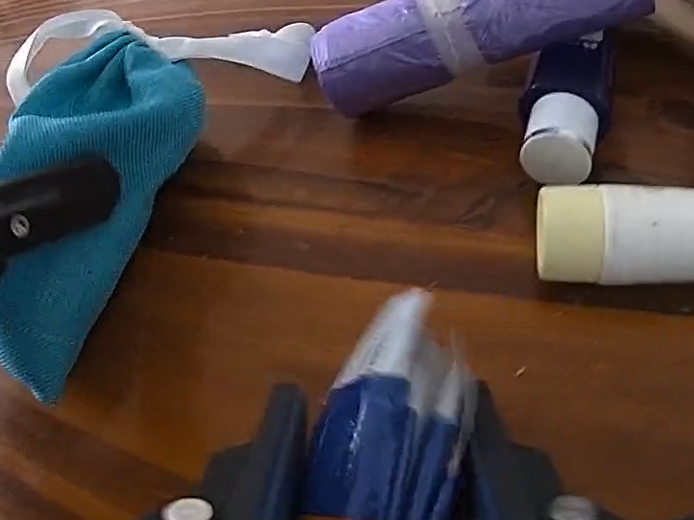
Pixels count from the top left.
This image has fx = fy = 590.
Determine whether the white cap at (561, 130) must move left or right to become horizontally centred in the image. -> Left.
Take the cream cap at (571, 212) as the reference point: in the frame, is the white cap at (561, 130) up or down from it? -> Up.
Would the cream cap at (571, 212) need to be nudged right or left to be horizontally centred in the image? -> Left.
